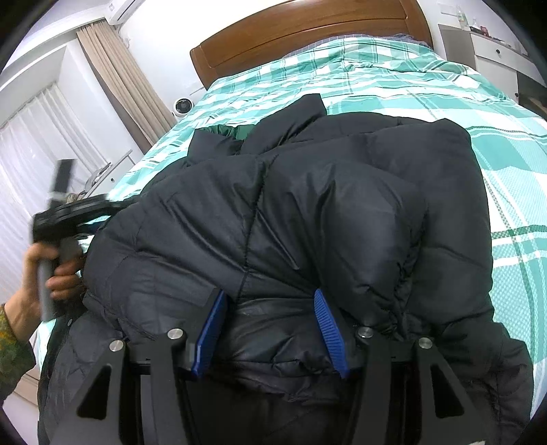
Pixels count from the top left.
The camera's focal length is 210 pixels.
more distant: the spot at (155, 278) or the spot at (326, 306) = the spot at (155, 278)
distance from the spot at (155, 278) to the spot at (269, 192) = 0.095 meters
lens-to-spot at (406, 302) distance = 0.093 meters
